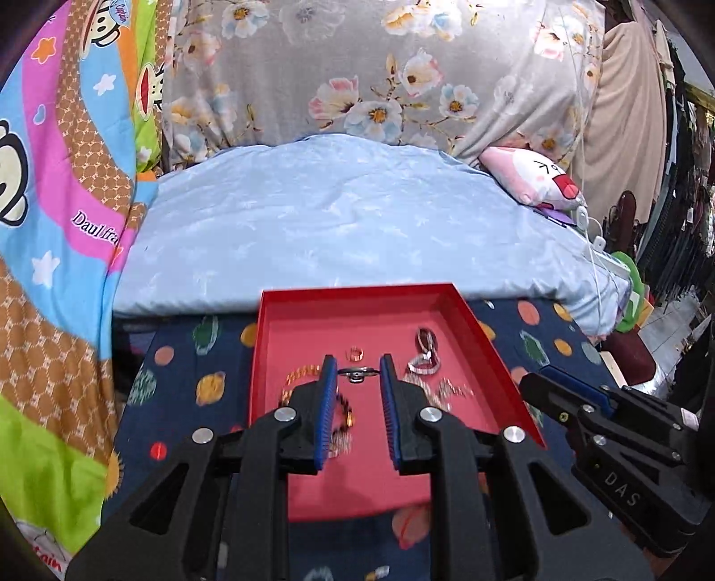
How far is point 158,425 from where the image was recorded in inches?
8.00

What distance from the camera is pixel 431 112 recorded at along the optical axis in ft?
2.867

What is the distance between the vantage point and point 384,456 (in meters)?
0.217

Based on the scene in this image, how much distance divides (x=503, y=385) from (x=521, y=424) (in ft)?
0.155

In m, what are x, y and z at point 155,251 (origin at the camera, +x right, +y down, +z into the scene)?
(-0.333, -0.065, 0.361)

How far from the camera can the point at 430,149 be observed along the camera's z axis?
99.6cm

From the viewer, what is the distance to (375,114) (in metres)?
0.878

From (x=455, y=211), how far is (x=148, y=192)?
2.490 feet

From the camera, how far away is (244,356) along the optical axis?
29.0cm

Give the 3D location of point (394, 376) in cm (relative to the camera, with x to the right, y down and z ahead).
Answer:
(1.4, 3.3, 10.3)

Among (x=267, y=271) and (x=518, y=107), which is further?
(x=518, y=107)

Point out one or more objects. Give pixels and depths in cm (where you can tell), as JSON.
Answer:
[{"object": "thin silver hoop", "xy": [356, 372]}, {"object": "cartoon blanket", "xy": [53, 250]}, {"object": "red tray", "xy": [469, 339], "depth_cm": 30.7}, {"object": "pink plush", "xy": [536, 178], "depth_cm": 75.8}, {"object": "pale blue pillow", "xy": [335, 233], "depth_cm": 45.3}, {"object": "dark ring", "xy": [425, 337]}]

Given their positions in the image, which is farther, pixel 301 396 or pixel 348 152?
pixel 348 152

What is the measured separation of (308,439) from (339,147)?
990mm

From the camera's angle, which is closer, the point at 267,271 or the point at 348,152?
the point at 267,271

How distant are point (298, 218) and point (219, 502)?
478 mm

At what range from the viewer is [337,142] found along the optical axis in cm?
90.2

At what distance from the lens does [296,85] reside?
748 millimetres
